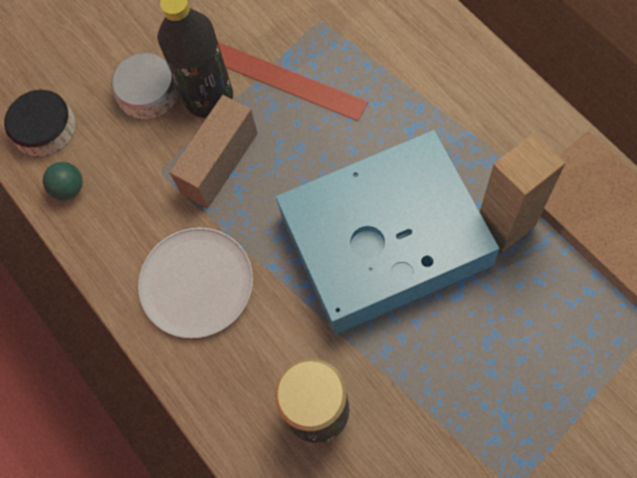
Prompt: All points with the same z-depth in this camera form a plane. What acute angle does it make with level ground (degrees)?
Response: 21

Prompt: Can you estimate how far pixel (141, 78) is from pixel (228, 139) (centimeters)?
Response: 16.8

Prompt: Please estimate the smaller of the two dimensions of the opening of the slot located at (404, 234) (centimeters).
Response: 0.9

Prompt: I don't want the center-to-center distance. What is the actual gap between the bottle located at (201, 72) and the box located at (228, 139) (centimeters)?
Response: 1.6

